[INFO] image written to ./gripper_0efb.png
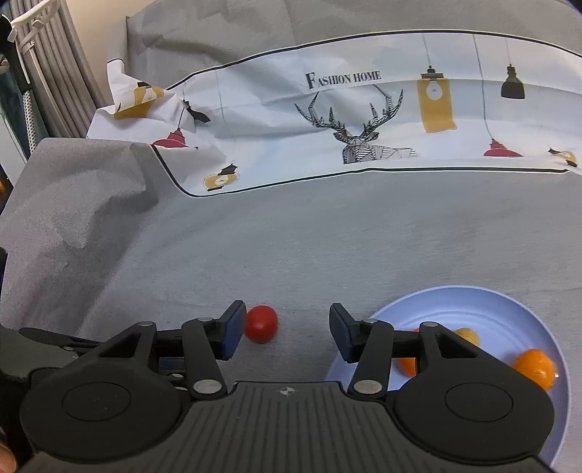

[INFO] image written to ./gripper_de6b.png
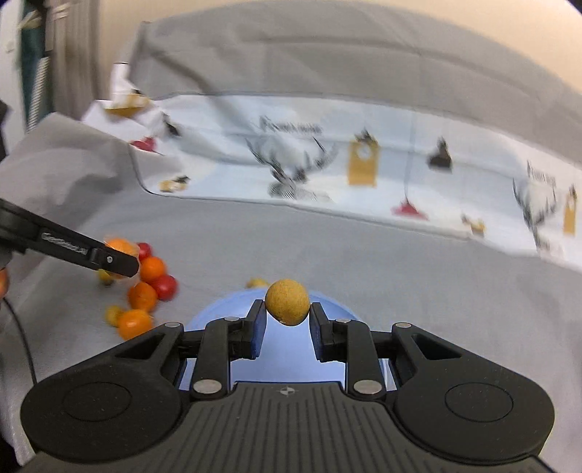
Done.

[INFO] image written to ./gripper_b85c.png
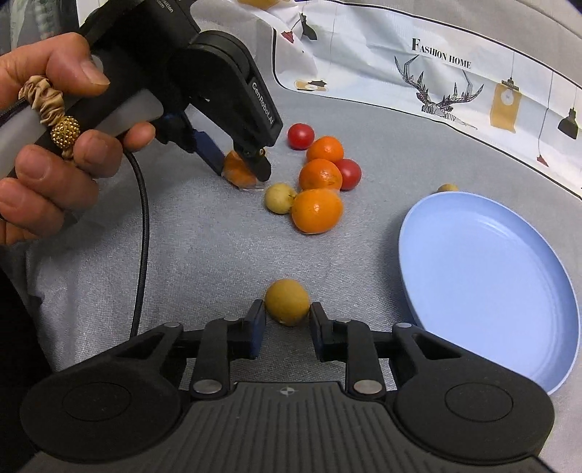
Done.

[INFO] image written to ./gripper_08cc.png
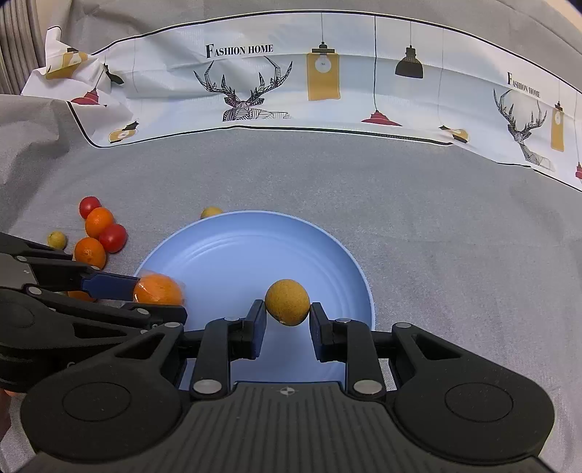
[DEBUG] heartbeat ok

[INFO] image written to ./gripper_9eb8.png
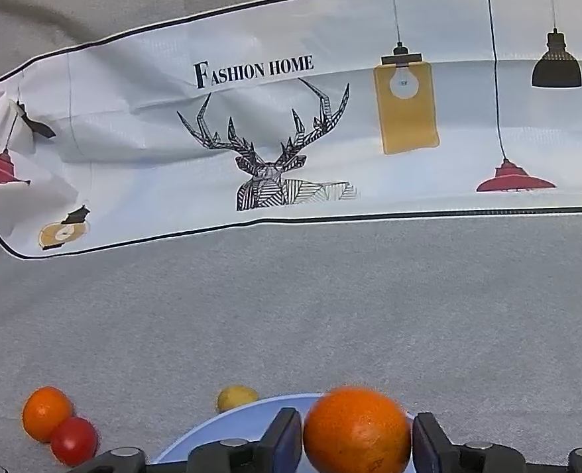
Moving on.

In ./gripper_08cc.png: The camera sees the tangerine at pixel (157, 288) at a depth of 0.172 m.
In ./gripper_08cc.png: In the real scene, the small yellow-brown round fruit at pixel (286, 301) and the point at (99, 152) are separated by 0.475 m, point to point.
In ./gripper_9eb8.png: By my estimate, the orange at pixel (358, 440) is 0.120 m from the camera.
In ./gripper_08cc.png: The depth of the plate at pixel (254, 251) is 0.250 m.
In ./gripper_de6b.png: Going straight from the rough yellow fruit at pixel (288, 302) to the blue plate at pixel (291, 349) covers 0.155 m.
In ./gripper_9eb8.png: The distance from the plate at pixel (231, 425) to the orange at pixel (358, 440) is 0.165 m.
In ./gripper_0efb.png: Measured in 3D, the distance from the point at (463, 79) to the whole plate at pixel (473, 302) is 0.399 m.
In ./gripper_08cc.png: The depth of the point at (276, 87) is 0.461 m.
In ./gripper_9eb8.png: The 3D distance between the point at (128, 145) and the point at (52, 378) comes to 0.305 m.
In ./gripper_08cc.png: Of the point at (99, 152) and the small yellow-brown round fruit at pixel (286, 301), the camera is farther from the point at (99, 152).
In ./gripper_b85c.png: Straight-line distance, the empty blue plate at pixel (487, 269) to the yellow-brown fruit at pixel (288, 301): 0.186 m.
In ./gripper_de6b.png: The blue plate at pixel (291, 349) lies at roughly 0.267 m from the camera.
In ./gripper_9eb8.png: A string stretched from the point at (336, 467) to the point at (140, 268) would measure 0.359 m.
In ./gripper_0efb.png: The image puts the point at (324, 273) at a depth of 0.272 m.
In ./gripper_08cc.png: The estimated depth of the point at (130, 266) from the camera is 0.248 m.
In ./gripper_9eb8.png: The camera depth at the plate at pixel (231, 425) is 0.267 m.
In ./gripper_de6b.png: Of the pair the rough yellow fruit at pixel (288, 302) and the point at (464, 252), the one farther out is the point at (464, 252).
